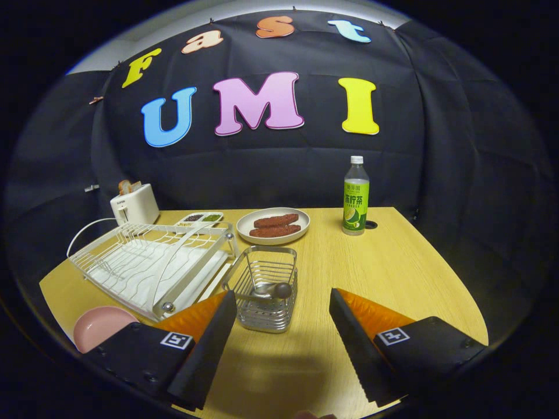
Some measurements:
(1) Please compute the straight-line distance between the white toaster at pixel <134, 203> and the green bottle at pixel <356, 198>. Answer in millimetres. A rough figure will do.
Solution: 677
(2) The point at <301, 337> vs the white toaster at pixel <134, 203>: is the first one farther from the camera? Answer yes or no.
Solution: No.
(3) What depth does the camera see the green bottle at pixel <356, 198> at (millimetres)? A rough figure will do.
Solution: 415
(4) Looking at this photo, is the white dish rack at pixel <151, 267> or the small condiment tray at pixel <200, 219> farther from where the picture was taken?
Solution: small condiment tray
